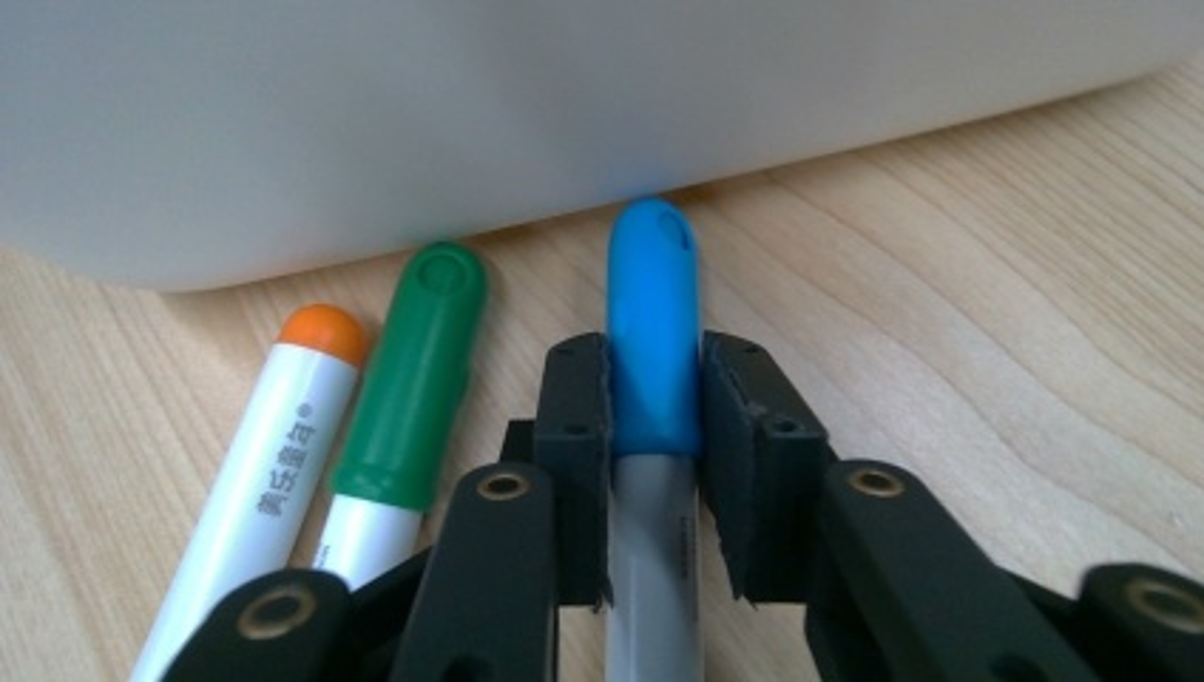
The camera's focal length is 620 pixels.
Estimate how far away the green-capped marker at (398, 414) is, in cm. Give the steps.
Actual size ~ 1.6 cm
Endpoints: (359, 401), (451, 431)
Size in pixels = sqrt((451 - 359)**2 + (431 - 401)**2) = 97 px
Depth = focal length * actual size / size in pixels = 620 * 1.6 / 97 = 10.2 cm
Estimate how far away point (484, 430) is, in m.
0.11
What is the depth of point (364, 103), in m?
0.08
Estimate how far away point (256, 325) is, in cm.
12.2
